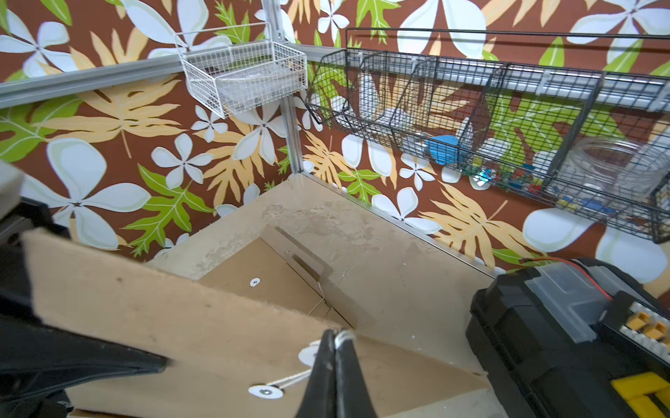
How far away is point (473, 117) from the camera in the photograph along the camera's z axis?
458 mm

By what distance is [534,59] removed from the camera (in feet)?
1.181

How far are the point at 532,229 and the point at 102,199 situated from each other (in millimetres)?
960

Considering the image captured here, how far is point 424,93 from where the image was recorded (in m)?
0.496

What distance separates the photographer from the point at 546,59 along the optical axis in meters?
0.351

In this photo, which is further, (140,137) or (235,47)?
(235,47)

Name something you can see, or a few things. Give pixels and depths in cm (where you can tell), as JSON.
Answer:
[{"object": "white string", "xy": [302, 374]}, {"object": "black toolbox", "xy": [544, 344], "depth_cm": 28.6}]

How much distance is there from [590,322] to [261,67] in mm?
824

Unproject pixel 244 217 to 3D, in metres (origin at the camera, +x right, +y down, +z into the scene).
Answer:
(-0.285, 0.028, 0.750)

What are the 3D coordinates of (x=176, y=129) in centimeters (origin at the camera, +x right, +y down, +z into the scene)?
(-40.9, -19.3, 61.1)

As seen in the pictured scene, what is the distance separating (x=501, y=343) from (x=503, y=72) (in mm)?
386

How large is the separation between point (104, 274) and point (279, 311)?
0.062m

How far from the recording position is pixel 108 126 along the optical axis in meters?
0.513

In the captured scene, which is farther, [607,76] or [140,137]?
[140,137]

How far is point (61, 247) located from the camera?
0.232ft

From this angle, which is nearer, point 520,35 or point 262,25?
point 520,35

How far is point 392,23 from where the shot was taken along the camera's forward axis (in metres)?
0.473

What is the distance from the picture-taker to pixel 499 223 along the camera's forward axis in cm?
52.4
